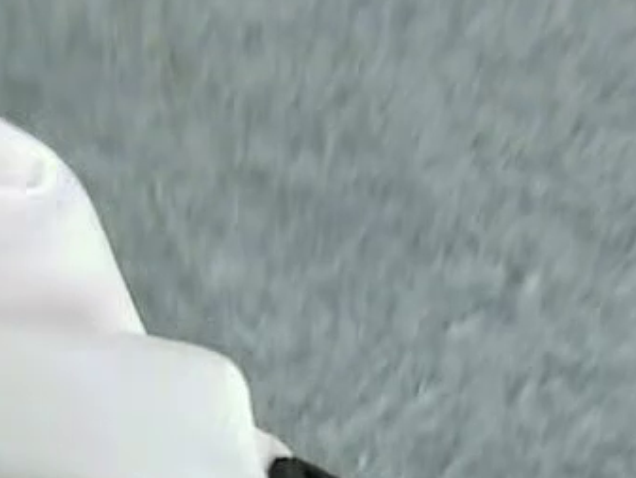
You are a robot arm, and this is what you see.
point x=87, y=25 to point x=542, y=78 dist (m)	0.125
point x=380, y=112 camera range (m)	0.234
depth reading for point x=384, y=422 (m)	0.201
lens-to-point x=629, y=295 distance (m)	0.215
